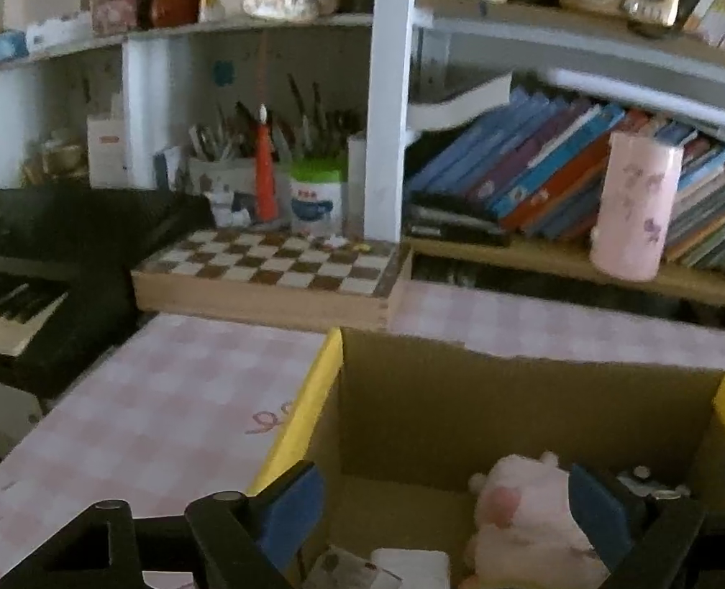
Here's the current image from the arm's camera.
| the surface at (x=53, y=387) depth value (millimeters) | 465 |
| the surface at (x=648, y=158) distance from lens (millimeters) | 513 |
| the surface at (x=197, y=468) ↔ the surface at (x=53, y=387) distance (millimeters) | 220 |
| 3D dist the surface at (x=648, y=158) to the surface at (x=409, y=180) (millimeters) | 301 |
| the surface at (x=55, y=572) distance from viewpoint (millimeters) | 66 |
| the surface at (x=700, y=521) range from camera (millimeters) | 76 |
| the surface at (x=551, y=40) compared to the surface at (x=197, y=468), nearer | surface at (x=197, y=468) |
